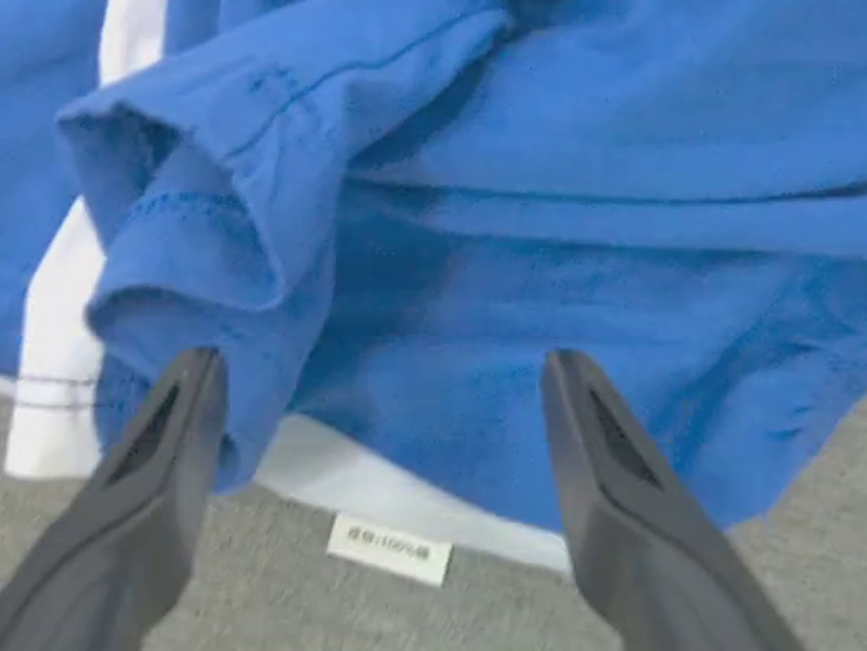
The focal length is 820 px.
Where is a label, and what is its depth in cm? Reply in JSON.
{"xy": [378, 546], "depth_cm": 18.1}
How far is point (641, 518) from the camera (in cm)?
8.1
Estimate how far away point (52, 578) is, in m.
0.076
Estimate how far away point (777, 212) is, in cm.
13.5
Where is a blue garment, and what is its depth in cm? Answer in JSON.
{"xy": [563, 100], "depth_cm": 13.4}
